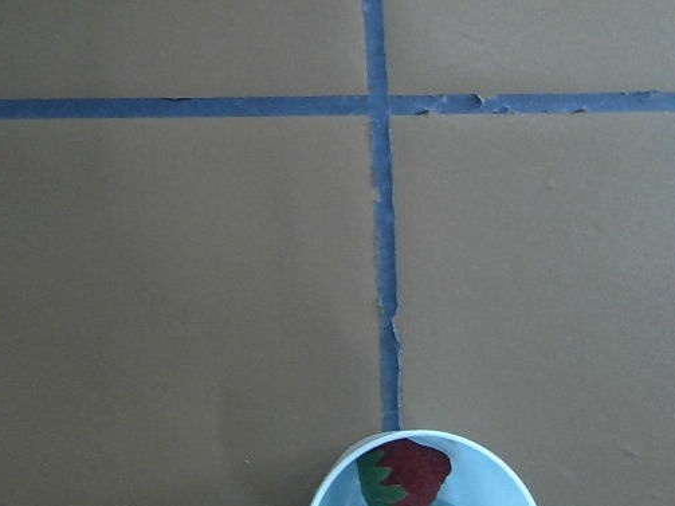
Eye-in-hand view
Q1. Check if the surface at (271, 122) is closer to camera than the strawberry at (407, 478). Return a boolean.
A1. False

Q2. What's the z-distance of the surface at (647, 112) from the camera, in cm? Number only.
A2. 30.7

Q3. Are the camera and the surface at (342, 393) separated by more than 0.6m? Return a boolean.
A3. False

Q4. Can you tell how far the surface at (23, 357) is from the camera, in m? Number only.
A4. 0.276

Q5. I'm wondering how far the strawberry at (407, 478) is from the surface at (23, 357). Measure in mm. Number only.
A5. 176

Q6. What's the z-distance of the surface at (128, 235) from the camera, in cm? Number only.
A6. 28.7

